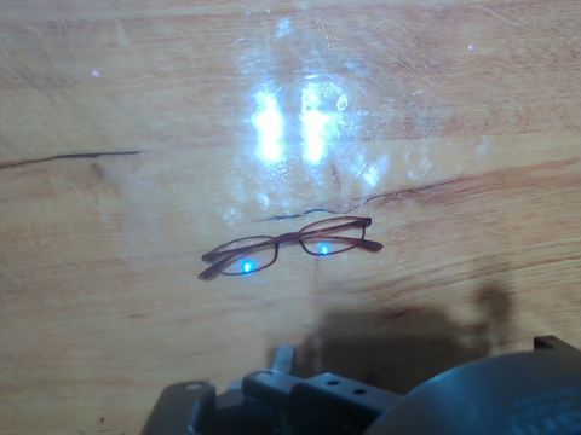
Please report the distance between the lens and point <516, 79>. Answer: About 16.3 in.
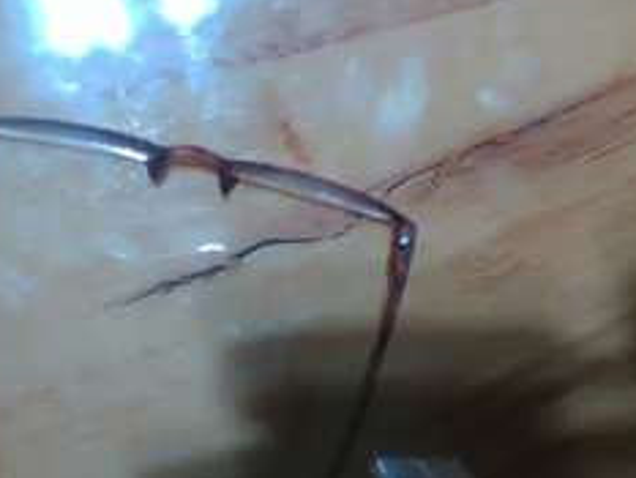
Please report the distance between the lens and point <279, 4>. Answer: About 14.2 in.
